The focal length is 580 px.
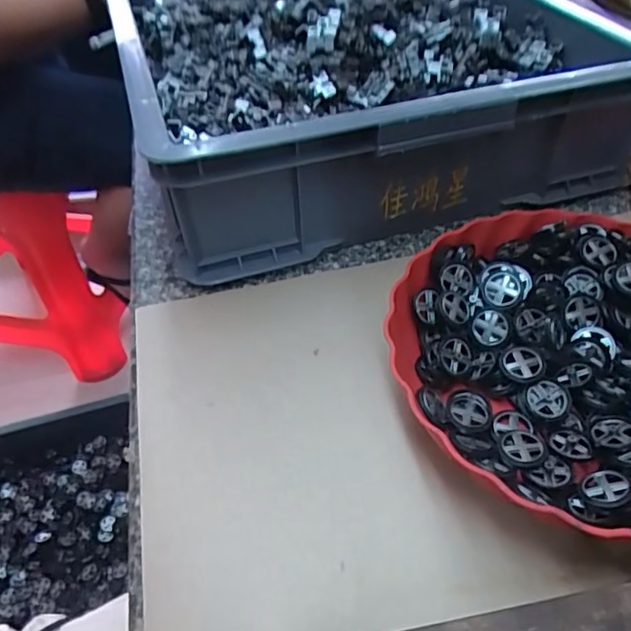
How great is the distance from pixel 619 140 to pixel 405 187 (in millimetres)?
203

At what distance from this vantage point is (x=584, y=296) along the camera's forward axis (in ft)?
1.281

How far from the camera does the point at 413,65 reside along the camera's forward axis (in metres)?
0.566

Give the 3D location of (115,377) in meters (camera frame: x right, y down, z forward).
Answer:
(-0.431, 0.132, 1.278)

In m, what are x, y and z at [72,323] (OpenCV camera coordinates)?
(-0.505, 0.015, 1.226)

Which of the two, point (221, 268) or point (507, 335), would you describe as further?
point (221, 268)

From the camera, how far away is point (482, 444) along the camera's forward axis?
0.339 meters

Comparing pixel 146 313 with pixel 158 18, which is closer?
pixel 146 313

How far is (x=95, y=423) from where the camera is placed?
1123 millimetres

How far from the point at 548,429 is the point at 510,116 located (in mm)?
231

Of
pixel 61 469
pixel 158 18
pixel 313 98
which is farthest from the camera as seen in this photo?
pixel 61 469

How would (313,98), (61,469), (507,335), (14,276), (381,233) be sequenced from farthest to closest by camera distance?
1. (14,276)
2. (61,469)
3. (313,98)
4. (381,233)
5. (507,335)

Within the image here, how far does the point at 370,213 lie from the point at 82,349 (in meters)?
0.969

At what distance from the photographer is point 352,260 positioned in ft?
1.566

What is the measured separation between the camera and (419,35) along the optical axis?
0.577 m

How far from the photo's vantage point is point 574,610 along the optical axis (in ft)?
0.816

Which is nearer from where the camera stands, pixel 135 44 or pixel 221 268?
pixel 221 268

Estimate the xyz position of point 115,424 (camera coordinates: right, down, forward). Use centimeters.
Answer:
(-37.8, 20.6, 112.5)

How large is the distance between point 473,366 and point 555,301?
0.075 m

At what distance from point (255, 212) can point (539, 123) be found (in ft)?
0.750

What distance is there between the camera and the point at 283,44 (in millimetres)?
619

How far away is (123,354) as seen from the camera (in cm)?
128.5

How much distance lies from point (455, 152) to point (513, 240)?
82 mm
